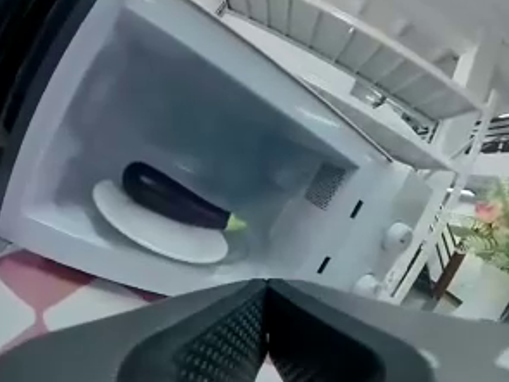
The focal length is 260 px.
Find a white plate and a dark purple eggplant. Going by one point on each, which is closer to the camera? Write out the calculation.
White plate: pixel (144, 230), depth ~ 21.2 cm
Dark purple eggplant: pixel (176, 196), depth ~ 27.8 cm
Depths: 21.2 < 27.8
Closer: white plate
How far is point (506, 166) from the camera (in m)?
3.309
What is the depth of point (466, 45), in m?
1.863
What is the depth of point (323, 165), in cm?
32.8
